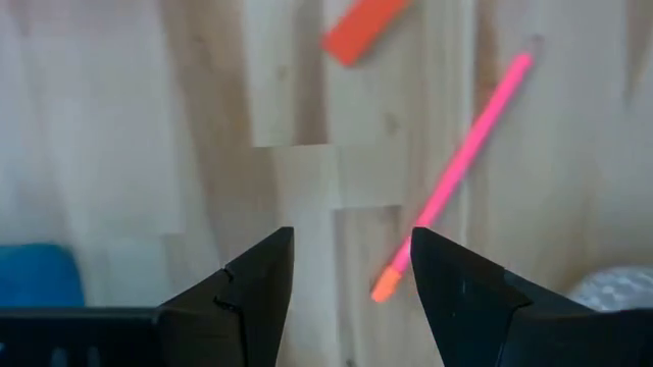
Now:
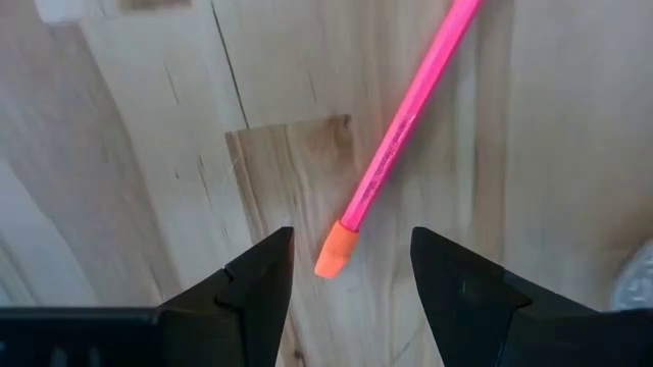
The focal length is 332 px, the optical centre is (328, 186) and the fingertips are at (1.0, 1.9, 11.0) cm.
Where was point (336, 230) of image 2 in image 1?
[388, 272]
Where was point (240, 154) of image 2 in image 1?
[337, 224]
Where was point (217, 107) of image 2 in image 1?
[329, 195]
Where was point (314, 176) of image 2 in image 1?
[377, 239]
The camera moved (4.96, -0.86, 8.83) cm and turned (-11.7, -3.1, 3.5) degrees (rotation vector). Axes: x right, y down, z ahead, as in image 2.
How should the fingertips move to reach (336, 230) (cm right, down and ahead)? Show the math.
Same point in image 1: (388, 272)
Lens distortion: small
With the camera's turn undone = (388, 272) rotated by (11.7, 3.1, -3.5) degrees = (408, 199)
Parallax in x = 408 - 336 = 72 px
Pixels from centre = 408 - 328 = 80 px
Depth = (focal length * move right - pixels from centre * move ahead) / parallax = (332 * 4.96 - 80 * 8.83) / 72 = (1646.72 - 706.4) / 72 = 940.32 / 72 = 13.1 cm
Right of the camera = (x - centre x) * depth / focal length = (336 - 328) * 13.1 / 332 = 0.3 cm
Down from the camera = (y - centre y) * depth / focal length = (230 - 186) * 13.1 / 332 = 1.7 cm
From the fingertips = (right, down, depth) - fingertips = (0.3, 1.7, 13.1) - (1.0, 1.9, 11.0) = (-0.7, -0.2, 2.1) cm
Would closing now pinch that exact spot? no
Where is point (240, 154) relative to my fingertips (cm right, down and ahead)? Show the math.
Same point in image 1: (337, 224)
Lens distortion: small
With the camera's turn undone = (337, 224) rotated by (11.7, 3.1, -3.5) degrees = (355, 155)
Parallax in x = 355 - 240 = 115 px
Pixels from centre = 355 - 328 = 27 px
Depth = (focal length * move right - pixels from centre * move ahead) / parallax = (332 * 4.96 - 27 * 8.83) / 115 = (1646.72 - 238.41) / 115 = 1408.31 / 115 = 12.2 cm
Right of the camera = (x - centre x) * depth / focal length = (240 - 328) * 12.2 / 332 = -3.2 cm
Down from the camera = (y - centre y) * depth / focal length = (154 - 186) * 12.2 / 332 = -1.2 cm
From the fingertips = (right, down, depth) - fingertips = (-3.2, -1.2, 12.2) - (1.0, 1.9, 11.0) = (-4.2, -3.1, 1.2) cm
Would closing now pinch that exact spot? no
